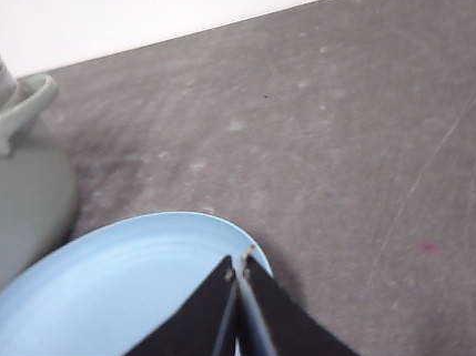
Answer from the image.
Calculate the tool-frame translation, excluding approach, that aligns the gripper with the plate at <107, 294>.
left 85 mm / down 121 mm

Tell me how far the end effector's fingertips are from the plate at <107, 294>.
approximately 219 mm

